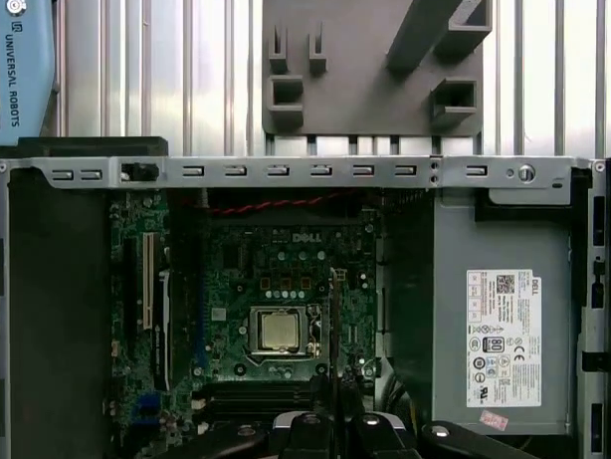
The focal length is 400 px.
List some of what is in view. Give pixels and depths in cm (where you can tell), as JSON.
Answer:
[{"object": "ram", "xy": [334, 323]}, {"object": "motherboard", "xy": [241, 282], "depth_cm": 36.1}, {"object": "processor socket", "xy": [278, 333], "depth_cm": 35.5}, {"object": "grey power supply", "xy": [499, 333], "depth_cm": 21.9}]

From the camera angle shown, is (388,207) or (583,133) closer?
(388,207)

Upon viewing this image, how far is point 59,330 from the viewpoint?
27.5 cm

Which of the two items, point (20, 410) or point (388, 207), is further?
point (388, 207)

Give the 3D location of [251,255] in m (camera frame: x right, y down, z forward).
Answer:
(-0.049, 0.024, 0.361)

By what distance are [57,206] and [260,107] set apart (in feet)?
0.633

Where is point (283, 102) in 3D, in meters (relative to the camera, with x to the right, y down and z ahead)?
(-0.020, -0.115, 0.360)

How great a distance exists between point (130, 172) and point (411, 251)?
0.595 feet

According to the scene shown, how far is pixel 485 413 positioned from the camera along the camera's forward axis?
0.716 feet

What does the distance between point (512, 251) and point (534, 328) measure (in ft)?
0.148

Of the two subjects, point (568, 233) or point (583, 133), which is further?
point (583, 133)

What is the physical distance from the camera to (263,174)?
205 millimetres

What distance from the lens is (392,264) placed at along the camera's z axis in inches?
13.42

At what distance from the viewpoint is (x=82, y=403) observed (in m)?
0.309

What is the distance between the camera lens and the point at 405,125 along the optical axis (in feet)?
1.215

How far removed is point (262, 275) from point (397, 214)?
0.435ft

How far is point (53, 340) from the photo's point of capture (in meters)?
0.267

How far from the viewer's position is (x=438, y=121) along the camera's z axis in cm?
35.8
